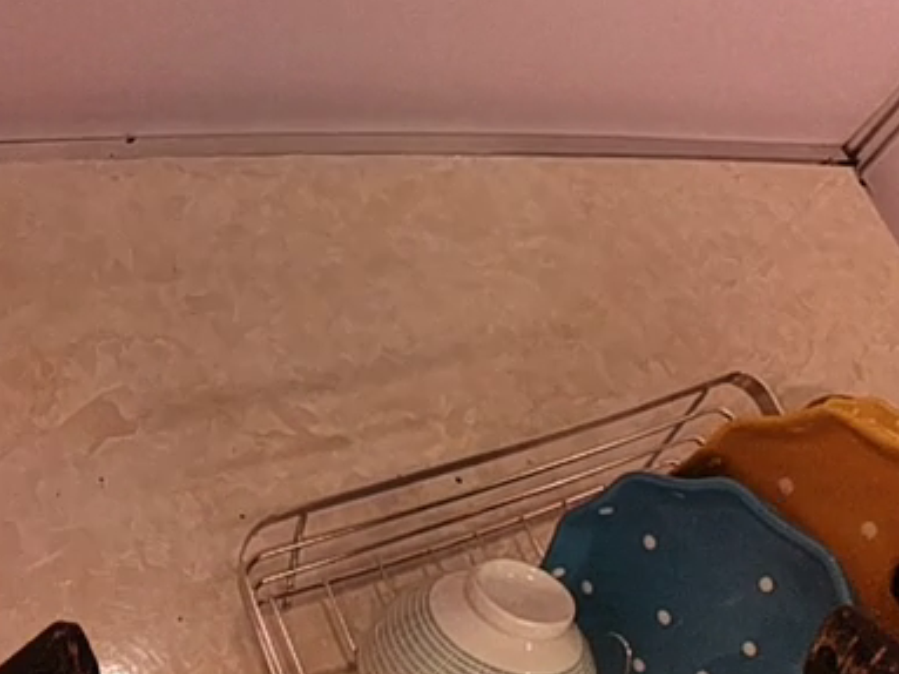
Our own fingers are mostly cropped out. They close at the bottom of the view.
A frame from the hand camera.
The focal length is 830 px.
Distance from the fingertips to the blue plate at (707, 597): 27 cm.
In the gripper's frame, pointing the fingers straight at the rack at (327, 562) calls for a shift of 6 cm left and 24 cm down.
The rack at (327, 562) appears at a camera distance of 42 cm.
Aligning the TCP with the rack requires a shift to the left.
